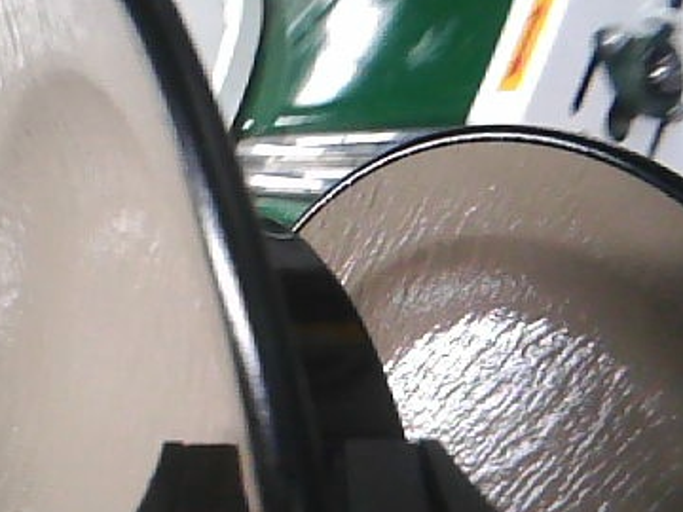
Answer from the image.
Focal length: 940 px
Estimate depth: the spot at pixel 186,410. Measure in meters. 0.156 meters.
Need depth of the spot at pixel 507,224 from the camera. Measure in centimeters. 25.9 centimeters.
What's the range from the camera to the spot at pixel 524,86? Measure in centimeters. 66.6 centimeters.
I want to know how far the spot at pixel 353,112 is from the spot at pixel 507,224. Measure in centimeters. 62.6 centimeters.
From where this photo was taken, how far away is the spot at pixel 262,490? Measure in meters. 0.099 meters.
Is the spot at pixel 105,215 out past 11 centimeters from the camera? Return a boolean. True
